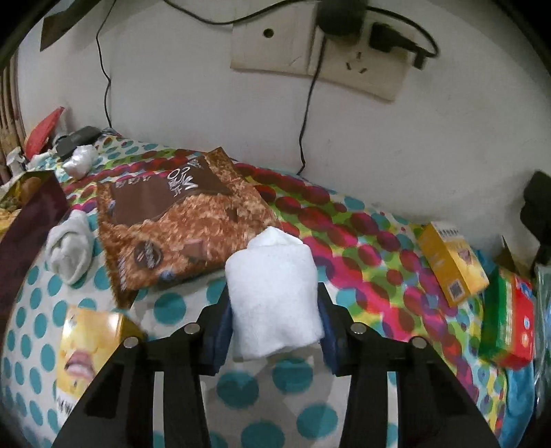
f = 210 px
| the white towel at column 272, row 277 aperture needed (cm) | 4.4 |
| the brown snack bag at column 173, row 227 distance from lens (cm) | 13.1 |
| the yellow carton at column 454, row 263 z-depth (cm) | 13.8 |
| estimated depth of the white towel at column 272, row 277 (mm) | 99 |
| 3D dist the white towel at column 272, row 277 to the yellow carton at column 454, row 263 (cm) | 16.8 |
